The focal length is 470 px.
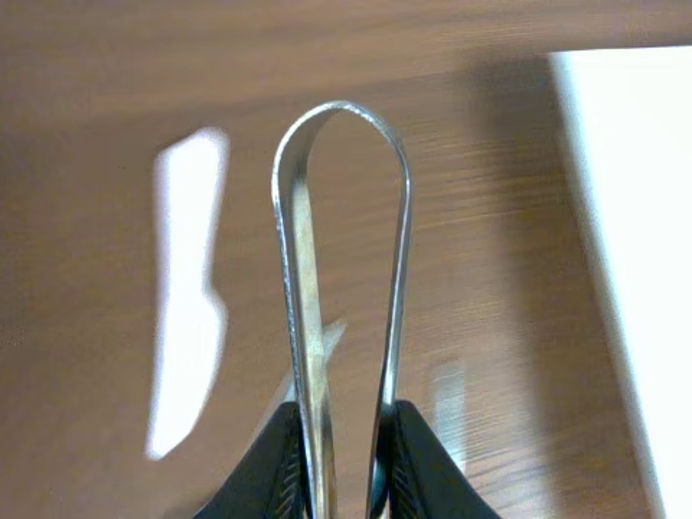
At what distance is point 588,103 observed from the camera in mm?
271

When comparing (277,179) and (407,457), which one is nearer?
(407,457)

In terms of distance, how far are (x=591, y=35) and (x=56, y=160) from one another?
366 mm

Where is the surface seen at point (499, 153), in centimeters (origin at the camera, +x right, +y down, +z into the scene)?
(10.1, -6.9, 30.6)

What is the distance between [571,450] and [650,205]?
0.17m

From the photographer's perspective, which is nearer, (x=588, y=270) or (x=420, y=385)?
(x=420, y=385)

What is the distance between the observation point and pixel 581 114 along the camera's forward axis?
26.9 centimetres

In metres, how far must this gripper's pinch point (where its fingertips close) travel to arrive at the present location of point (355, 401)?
0.18

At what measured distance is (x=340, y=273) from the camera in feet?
0.92

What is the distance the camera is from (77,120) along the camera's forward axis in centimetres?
28.2

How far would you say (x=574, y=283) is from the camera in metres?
0.29

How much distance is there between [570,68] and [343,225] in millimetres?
161

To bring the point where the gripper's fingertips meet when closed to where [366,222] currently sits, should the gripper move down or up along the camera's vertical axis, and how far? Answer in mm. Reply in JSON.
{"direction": "up", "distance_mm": 56}

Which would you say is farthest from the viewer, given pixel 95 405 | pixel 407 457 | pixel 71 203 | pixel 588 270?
pixel 588 270

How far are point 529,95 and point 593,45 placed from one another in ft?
0.22

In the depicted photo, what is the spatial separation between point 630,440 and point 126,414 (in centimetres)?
29.1

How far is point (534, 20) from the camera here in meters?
0.33

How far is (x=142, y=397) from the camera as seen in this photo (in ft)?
0.83

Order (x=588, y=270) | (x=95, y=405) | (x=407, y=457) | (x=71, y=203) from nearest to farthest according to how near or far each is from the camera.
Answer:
(x=407, y=457) < (x=95, y=405) < (x=71, y=203) < (x=588, y=270)

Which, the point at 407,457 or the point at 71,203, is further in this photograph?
the point at 71,203

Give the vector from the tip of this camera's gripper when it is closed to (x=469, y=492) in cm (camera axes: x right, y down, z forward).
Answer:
(1.6, -0.4, -3.6)

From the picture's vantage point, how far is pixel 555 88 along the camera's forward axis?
1.051ft

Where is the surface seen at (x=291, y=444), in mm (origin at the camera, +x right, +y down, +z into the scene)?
(-9, 31, 78)

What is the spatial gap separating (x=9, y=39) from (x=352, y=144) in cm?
22.1

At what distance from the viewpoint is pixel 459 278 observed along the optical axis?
0.29 meters

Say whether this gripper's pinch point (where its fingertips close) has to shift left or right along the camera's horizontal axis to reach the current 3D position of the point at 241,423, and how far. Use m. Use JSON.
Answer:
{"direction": "left", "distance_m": 0.057}

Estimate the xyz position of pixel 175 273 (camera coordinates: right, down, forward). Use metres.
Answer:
(-0.098, 0.008, 0.269)
